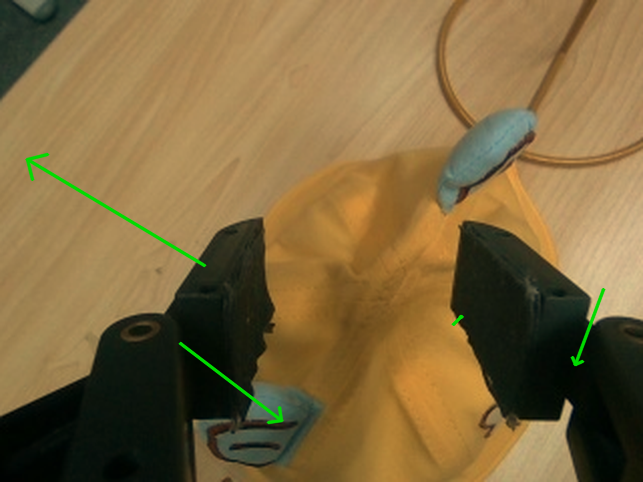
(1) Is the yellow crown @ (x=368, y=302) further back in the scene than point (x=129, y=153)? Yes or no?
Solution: No.
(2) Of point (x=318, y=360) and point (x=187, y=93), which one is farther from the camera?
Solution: Point (x=187, y=93).
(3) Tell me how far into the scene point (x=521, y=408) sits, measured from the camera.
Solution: Approx. 3.1in.
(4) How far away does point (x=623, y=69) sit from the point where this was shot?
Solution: Approx. 11.1in.
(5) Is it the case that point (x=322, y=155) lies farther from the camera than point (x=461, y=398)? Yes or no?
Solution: Yes.
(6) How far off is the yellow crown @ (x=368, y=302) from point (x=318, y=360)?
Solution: Approx. 1.2in.
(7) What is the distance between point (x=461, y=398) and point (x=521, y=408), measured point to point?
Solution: Approx. 3.5in.
